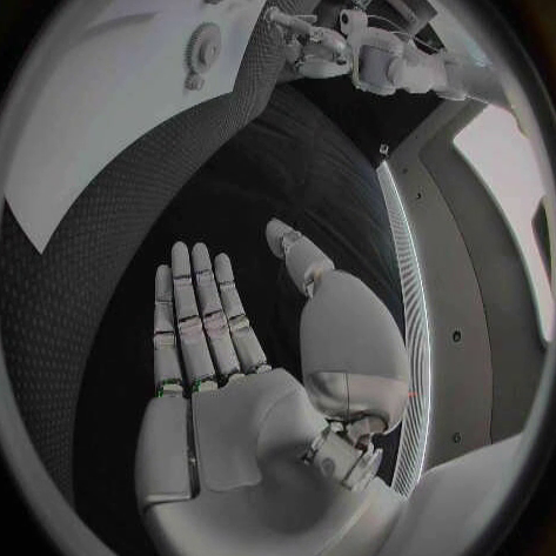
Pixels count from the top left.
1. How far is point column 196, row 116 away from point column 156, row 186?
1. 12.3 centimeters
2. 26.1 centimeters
1
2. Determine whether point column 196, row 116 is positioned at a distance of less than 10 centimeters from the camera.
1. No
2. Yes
1
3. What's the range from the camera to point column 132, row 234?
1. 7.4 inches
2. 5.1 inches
1
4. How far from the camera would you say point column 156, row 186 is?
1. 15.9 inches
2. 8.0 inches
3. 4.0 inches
2
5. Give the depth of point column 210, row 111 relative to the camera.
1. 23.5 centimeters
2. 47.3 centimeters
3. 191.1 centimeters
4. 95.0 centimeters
1
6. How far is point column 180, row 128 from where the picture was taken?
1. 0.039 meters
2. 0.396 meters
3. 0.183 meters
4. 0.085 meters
3
